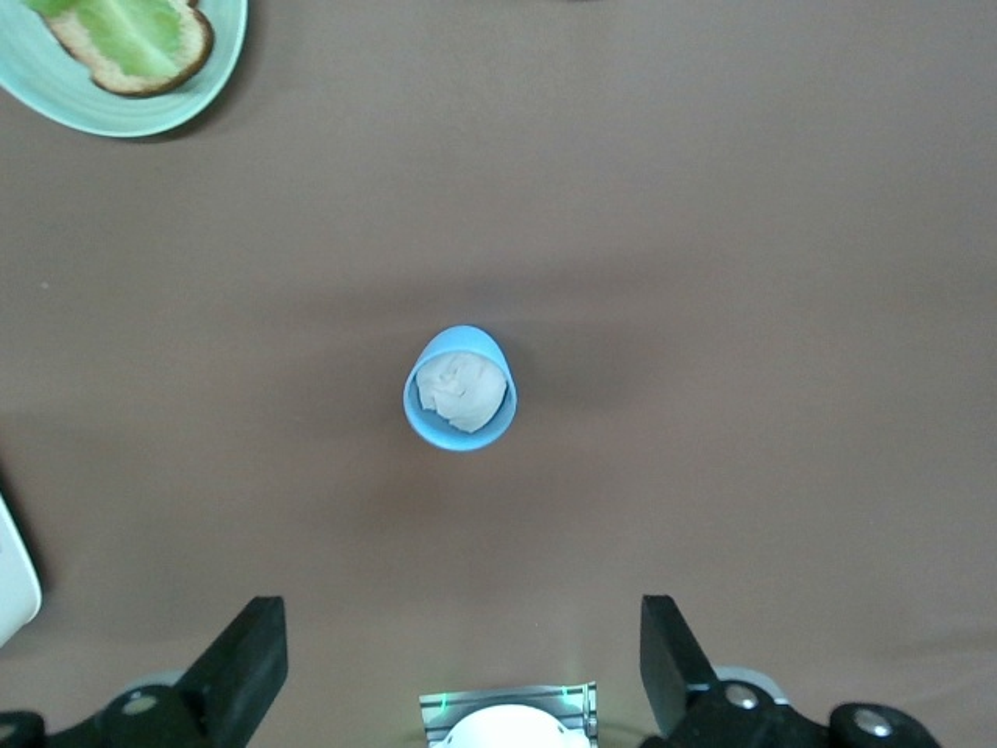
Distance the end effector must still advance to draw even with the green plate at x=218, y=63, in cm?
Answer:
28.4 centimeters
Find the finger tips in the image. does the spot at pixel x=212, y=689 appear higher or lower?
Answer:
lower
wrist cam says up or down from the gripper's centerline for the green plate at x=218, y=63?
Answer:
up
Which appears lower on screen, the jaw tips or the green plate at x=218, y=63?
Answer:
the jaw tips
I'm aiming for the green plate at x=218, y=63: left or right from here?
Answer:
left
